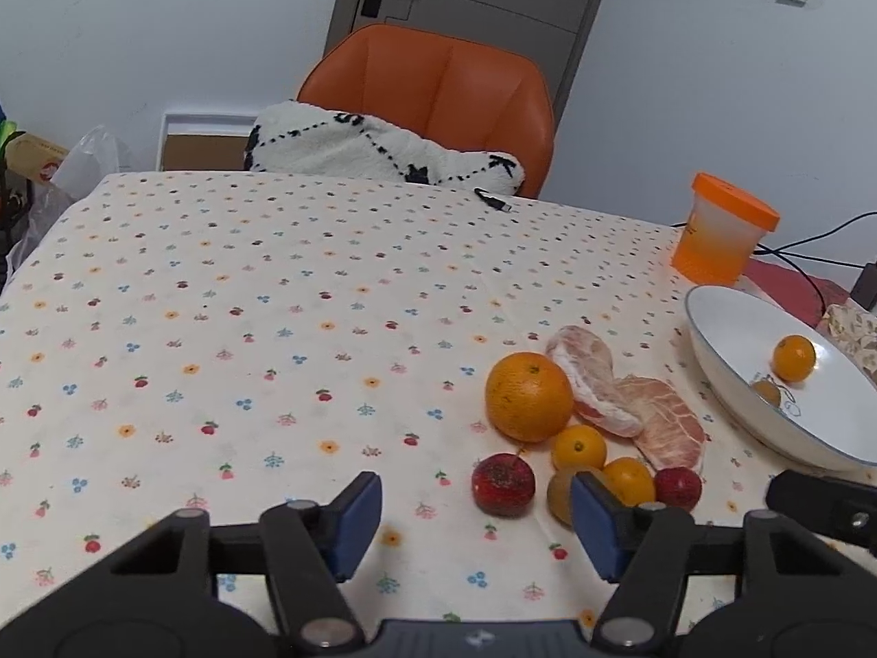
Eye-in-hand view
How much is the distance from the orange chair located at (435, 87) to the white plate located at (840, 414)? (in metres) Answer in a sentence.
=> The orange chair located at (435, 87) and the white plate located at (840, 414) sit about 0.874 m from each other.
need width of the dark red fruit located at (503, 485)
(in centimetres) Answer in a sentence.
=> The dark red fruit located at (503, 485) is roughly 2.6 cm across.
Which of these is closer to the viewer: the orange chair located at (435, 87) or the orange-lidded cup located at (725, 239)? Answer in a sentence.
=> Of the orange chair located at (435, 87) and the orange-lidded cup located at (725, 239), the shallower in depth is the orange-lidded cup.
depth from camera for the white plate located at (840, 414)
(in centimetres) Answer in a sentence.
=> Measured from the camera, the white plate located at (840, 414) is 34.6 cm away.
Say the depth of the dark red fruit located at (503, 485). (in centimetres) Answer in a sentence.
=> The dark red fruit located at (503, 485) appears at a camera distance of 19.7 cm.
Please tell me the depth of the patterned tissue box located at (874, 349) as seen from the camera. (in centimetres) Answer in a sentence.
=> From the lens, the patterned tissue box located at (874, 349) is about 41.4 cm away.
